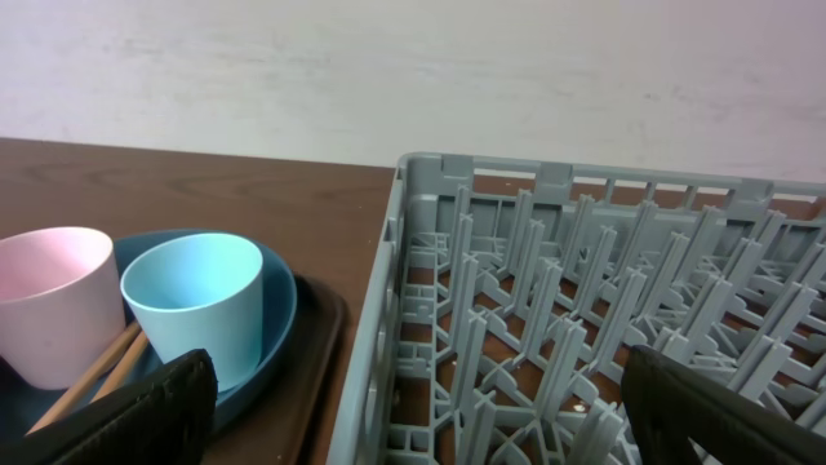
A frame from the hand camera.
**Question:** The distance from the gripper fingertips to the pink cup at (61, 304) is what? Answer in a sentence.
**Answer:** The distance from the fingertips to the pink cup at (61, 304) is 23.2 centimeters.

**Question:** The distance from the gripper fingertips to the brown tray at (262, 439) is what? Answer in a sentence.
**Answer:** The distance from the fingertips to the brown tray at (262, 439) is 19.5 centimeters.

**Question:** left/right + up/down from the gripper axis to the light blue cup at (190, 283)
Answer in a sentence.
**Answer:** In the tool frame, pointing the fingers straight at the light blue cup at (190, 283) calls for a shift of 14.7 centimeters to the left and 7.6 centimeters down.

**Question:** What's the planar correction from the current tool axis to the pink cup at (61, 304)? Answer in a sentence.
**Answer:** To center the pink cup at (61, 304) on the tool axis, the gripper moves 19.1 centimeters to the left and 6.0 centimeters down.

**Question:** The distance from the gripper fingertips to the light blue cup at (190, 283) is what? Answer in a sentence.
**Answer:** The distance from the fingertips to the light blue cup at (190, 283) is 23.5 centimeters.

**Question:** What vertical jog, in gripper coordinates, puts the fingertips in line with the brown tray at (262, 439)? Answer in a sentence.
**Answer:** The TCP, moving up or down in the gripper frame to center on the brown tray at (262, 439), needs to go 14.3 centimeters down.

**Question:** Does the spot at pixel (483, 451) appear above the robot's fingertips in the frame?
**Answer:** No.

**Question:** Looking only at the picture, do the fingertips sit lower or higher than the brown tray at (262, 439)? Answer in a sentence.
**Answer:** In the picture, the fingertips appear higher than the brown tray at (262, 439).

